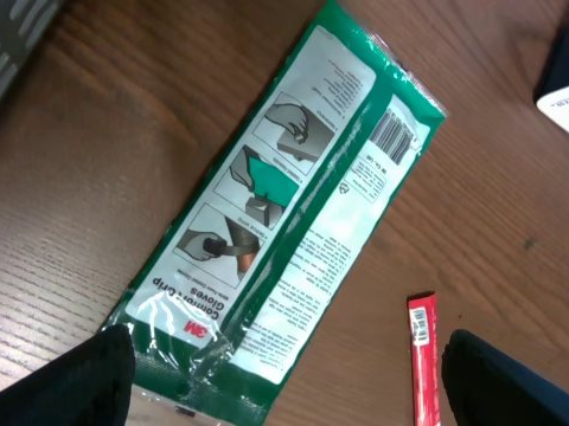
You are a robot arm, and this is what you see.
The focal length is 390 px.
Question: Distance from camera to the spot at pixel 119,331: does it exceed 200 mm? Answer in JSON.
Answer: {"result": false}

Question: Looking from the camera, how much further away is the spot at pixel 526,318 than the spot at pixel 84,109 in millimetres? Answer in JSON.
Answer: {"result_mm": 161}

Question: depth of the spot at pixel 234,42
Report lengths in millimetres. Answer in JSON.
Answer: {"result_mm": 269}

Question: Distance of the spot at pixel 483,239 from the lens in millimetres? Answer in JSON.
Answer: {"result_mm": 368}

Question: Would you say the spot at pixel 178,201 sits under 500 mm away from the camera? Answer in JSON.
Answer: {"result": true}

Question: distance from camera to the spot at pixel 537,128 in millimetres? Answer in JSON.
Answer: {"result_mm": 384}

Question: I need the actual distance from the spot at pixel 483,239 to the spot at pixel 537,128, not the on-screen one. Report lengths in millimetres. Answer in JSON.
Answer: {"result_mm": 131}

Question: How far is the spot at pixel 119,331 away from the spot at pixel 178,201 in millimetres? Answer in JSON.
Answer: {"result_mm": 180}

